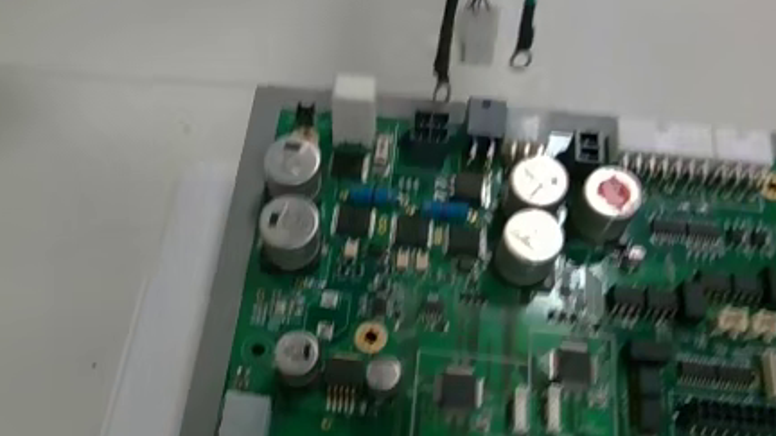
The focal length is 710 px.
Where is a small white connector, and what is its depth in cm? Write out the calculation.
Pixel: (354, 106)
Endpoints: (331, 111), (376, 111)
Size in the image = 376 - 331 = 45 px
True size ~ 1.5 cm
Depth = focal length * true size / size in the image = 710 * 1.5 / 45 = 23.7 cm
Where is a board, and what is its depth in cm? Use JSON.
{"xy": [493, 417], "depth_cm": 20.3}
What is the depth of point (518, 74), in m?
0.437
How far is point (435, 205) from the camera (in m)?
0.231
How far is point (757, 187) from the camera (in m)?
0.231
